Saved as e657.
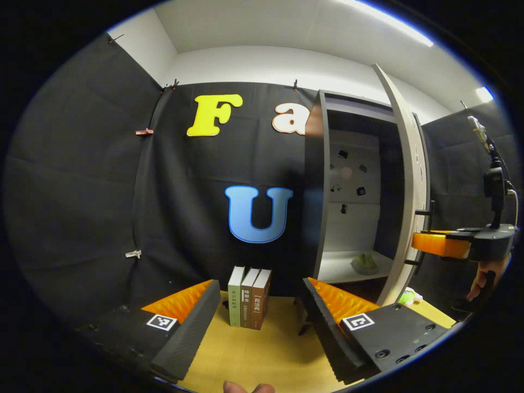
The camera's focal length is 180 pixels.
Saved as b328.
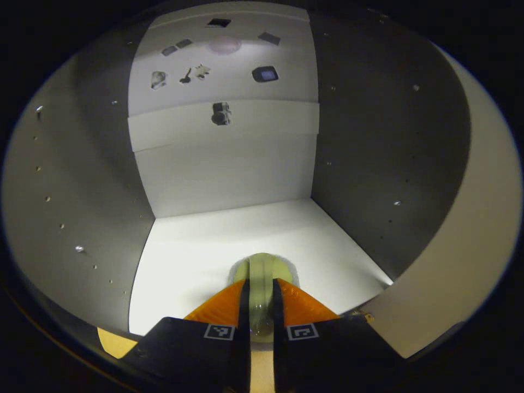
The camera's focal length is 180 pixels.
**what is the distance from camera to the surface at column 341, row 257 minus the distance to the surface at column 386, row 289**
0.072 m

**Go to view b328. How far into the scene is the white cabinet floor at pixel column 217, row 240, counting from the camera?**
0.265 m

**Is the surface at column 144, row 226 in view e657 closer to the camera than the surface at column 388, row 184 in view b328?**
No

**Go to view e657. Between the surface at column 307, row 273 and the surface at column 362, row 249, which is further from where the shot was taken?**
The surface at column 362, row 249

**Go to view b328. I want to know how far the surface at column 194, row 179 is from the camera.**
0.307 m

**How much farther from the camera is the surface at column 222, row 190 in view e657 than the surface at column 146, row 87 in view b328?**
0.625 m

